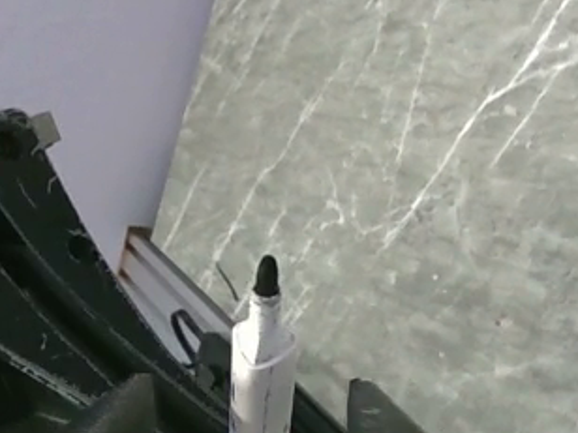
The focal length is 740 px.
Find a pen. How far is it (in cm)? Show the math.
Position in the image: (256, 405)
Endpoints: (230, 422), (290, 423)
Apparent span = √((290 - 230)² + (423 - 422)²) = 60 px
True span ≈ 1.2 cm
Depth = focal length × true span / apparent span = 740 × 1.2 / 60 = 14.8 cm
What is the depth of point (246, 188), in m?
0.590
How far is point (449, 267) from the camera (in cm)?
41.5
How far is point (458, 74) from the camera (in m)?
0.418
